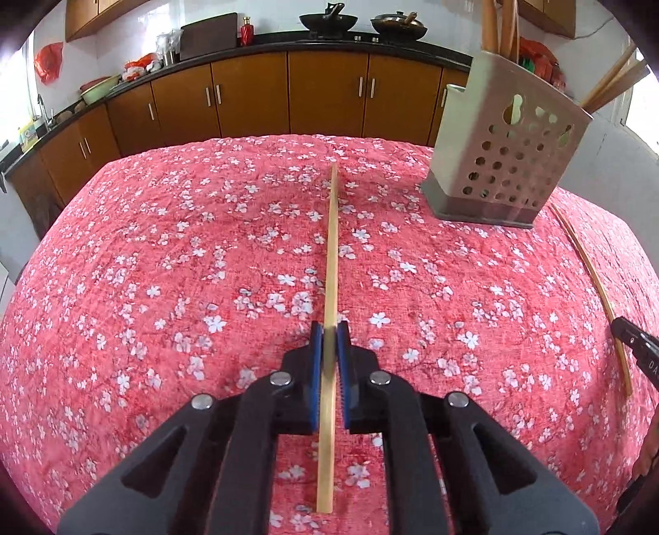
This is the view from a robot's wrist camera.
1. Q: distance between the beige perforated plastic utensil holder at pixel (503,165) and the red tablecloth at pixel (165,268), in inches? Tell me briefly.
It comes to 10.6 in.
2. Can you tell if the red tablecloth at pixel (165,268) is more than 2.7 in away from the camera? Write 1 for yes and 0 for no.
1
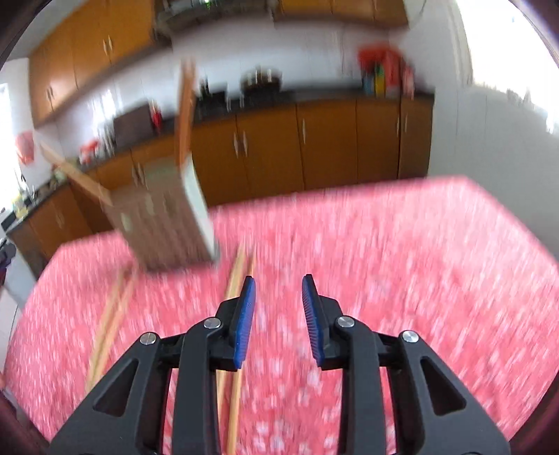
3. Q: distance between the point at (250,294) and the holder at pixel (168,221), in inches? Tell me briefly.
It comes to 7.8 in.
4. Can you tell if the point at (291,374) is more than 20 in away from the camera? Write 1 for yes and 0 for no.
0
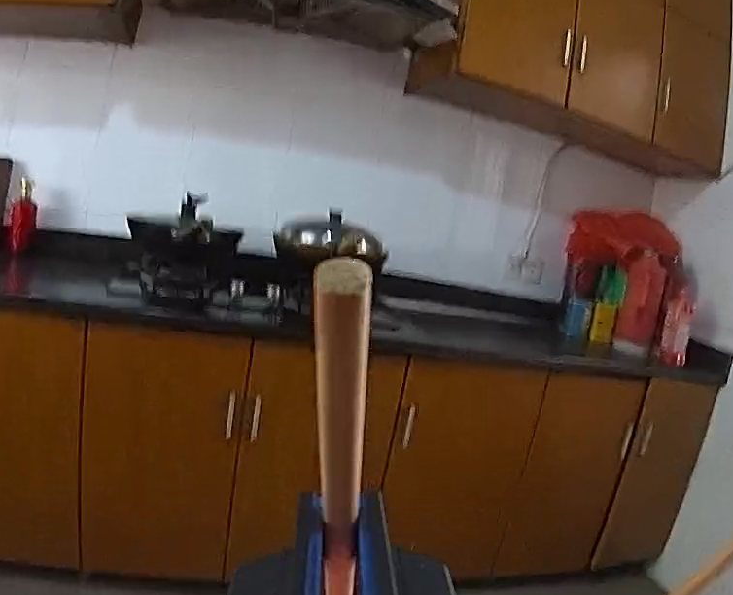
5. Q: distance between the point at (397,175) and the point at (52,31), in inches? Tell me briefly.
It comes to 48.0 in.
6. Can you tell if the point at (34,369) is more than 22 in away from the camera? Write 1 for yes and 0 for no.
1
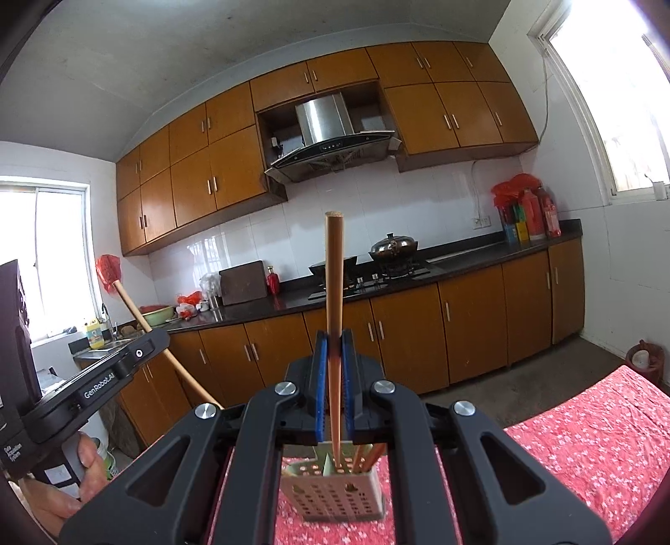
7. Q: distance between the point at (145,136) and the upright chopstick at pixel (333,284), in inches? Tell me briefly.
It comes to 110.4 in.
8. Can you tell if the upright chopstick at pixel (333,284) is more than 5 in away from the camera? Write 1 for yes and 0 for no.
0
